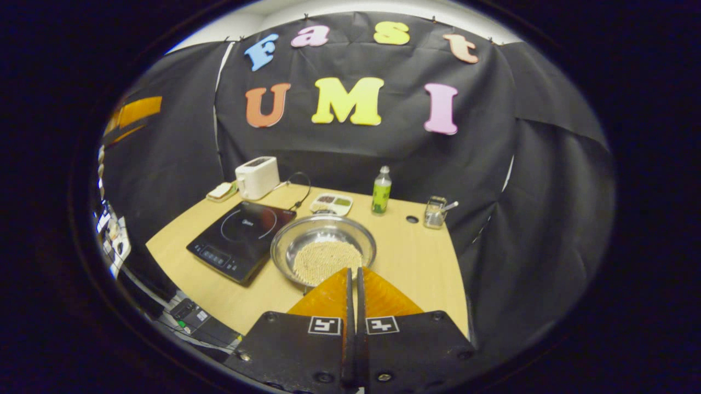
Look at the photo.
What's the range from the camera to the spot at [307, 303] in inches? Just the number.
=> 3.4
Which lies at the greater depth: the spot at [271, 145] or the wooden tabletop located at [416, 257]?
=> spot at [271, 145]
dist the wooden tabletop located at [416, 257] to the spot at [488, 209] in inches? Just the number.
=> 27.6
